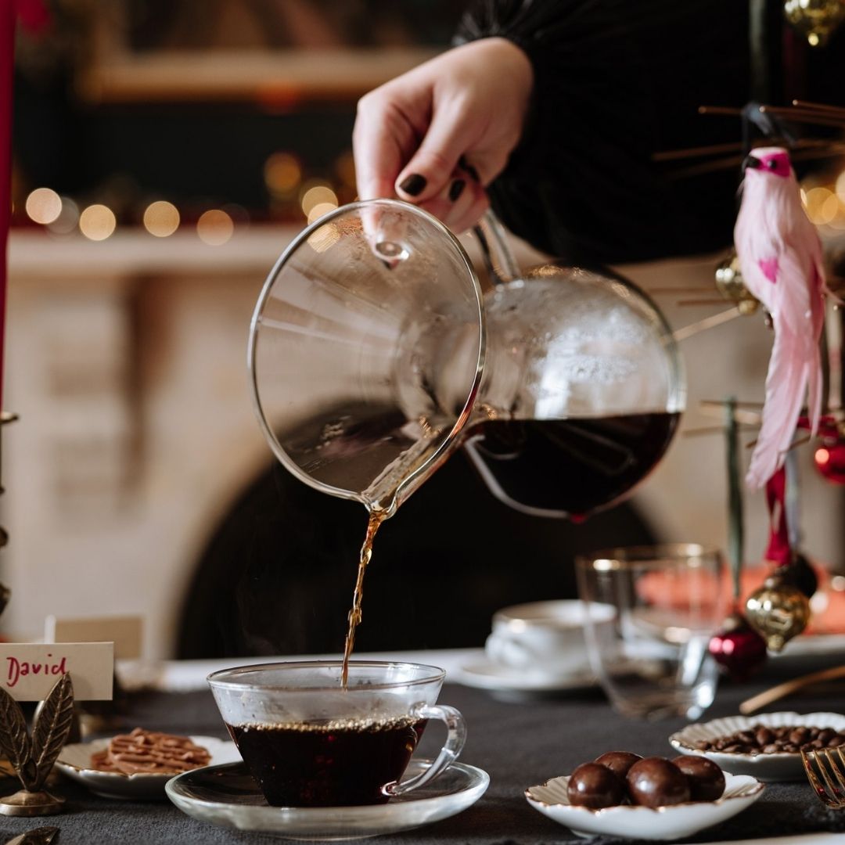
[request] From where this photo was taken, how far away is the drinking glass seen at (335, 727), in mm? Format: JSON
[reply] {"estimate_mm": 782}
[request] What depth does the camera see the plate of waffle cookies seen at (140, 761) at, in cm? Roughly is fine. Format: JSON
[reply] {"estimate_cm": 88}
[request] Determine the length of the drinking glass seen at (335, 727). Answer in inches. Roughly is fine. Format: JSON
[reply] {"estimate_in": 4}
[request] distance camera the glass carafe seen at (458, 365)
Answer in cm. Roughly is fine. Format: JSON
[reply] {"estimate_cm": 90}
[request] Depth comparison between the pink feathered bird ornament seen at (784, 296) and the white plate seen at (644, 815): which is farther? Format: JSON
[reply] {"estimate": "pink feathered bird ornament"}
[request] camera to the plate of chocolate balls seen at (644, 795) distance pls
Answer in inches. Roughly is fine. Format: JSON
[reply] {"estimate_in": 30}
